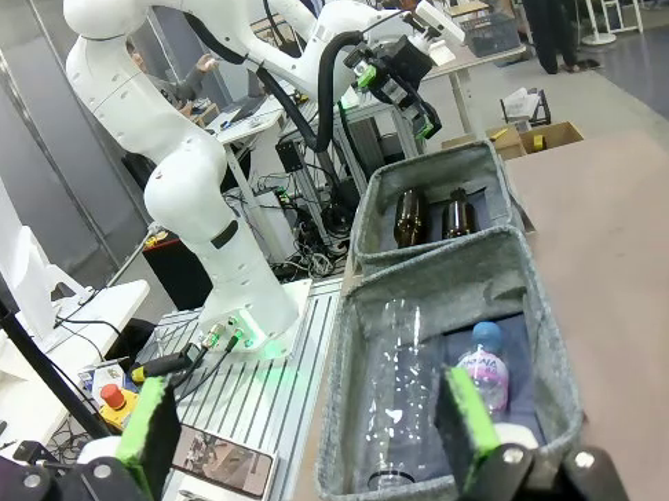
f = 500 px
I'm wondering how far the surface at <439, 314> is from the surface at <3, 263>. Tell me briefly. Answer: Estimated: 29.5 in.
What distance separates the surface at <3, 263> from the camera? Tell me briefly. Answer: Roughly 29.9 in from the viewpoint.
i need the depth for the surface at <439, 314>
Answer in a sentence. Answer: It's about 23.2 in away.
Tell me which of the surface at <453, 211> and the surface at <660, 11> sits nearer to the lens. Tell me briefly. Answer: The surface at <453, 211>, by the look of it.
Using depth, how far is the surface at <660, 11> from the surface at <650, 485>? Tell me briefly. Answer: Best guess: 249.2 in.
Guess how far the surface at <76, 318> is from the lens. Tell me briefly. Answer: 41.8 in.
